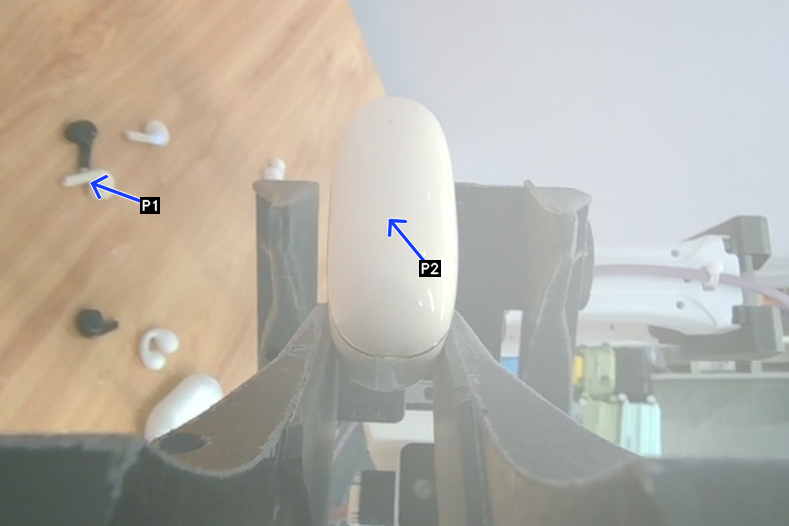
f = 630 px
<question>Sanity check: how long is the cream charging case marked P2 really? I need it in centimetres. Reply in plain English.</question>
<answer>Best guess, 5.3 cm.</answer>
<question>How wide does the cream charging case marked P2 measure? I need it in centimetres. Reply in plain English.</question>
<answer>I'd say 2.1 cm.</answer>
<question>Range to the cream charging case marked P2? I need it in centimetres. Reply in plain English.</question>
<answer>About 10.1 cm from the camera.</answer>
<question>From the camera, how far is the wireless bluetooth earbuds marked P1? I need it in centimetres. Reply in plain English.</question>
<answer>The depth is 39.0 cm.</answer>
